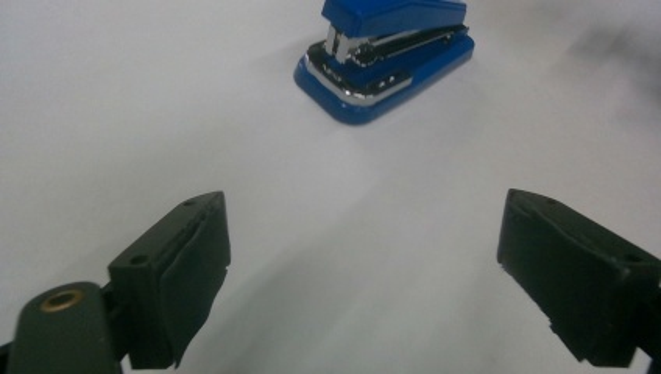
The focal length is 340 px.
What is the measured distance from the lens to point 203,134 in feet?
0.548

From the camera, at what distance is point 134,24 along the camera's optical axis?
0.668 feet

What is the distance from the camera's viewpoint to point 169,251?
0.068m

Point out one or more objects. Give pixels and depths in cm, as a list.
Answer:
- stapler (385, 53): 18.8 cm

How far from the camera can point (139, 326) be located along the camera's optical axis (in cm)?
6.4

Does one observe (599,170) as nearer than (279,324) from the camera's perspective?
No

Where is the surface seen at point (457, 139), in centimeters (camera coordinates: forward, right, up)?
(19.9, 7.5, 2.8)

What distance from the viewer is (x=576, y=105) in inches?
9.55

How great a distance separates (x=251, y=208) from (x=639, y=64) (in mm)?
360

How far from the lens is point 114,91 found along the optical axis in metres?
0.172

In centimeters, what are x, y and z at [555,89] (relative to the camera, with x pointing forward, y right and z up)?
(24.9, 16.7, 7.3)

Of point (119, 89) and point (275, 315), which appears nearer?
point (275, 315)

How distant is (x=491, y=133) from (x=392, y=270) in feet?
0.387

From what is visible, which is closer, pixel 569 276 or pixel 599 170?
pixel 569 276

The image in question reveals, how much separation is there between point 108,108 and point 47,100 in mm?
27

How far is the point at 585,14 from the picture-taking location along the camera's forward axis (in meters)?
0.334

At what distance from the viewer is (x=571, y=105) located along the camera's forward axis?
242 mm

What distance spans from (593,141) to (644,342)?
0.207 metres
